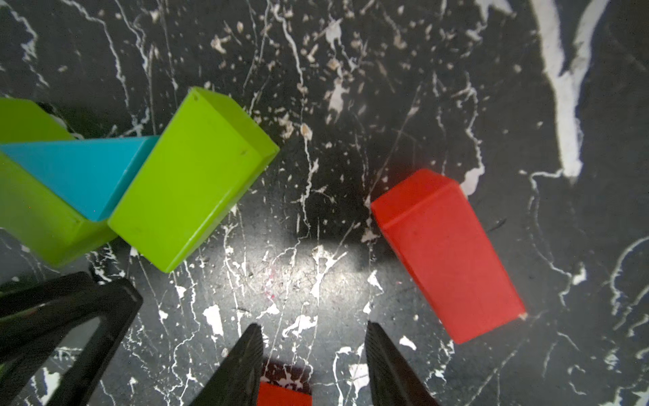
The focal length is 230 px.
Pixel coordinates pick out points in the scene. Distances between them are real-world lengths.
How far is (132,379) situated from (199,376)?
49 mm

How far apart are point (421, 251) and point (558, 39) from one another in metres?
0.090

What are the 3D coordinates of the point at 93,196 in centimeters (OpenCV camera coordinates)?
(-8.1, -0.3, 8.2)

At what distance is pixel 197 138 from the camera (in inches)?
2.89

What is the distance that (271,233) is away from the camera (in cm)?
11.5

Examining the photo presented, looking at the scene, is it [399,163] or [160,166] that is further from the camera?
[399,163]

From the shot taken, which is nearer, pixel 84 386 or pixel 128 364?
pixel 84 386

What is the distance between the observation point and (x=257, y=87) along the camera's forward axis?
0.316 feet

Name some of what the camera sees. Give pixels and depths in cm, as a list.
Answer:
- red brick [447,253]: 8.0 cm

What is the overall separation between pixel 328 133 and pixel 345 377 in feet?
0.441

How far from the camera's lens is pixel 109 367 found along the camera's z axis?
151 millimetres

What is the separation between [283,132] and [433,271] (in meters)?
0.080

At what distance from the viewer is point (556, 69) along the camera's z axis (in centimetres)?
8.7

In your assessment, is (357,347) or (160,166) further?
(357,347)

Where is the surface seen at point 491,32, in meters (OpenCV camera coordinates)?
(0.066, -0.060, 0.085)

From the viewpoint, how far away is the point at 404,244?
0.081m

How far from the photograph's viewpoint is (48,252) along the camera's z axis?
3.53 inches

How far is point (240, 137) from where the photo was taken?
73 millimetres
